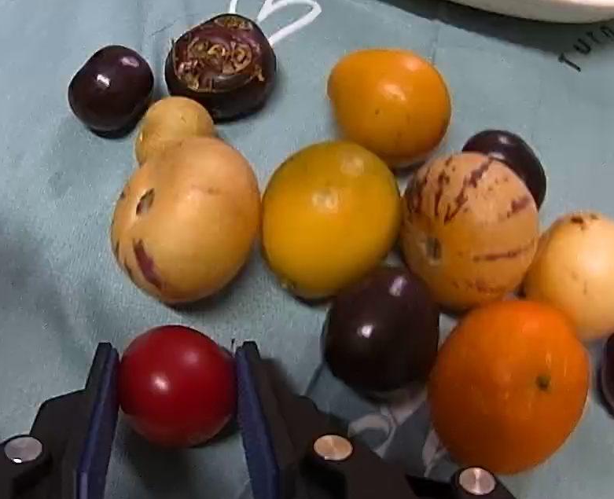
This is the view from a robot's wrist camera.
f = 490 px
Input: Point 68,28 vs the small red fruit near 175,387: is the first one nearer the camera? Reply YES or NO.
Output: NO
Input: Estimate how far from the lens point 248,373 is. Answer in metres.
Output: roughly 0.105 metres
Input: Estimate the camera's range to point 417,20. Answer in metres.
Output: roughly 0.185 metres
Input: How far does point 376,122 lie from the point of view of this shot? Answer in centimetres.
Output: roughly 13.8 centimetres
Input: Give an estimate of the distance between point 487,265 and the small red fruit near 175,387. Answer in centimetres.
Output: roughly 7.9 centimetres
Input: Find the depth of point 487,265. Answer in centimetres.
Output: roughly 11.4 centimetres
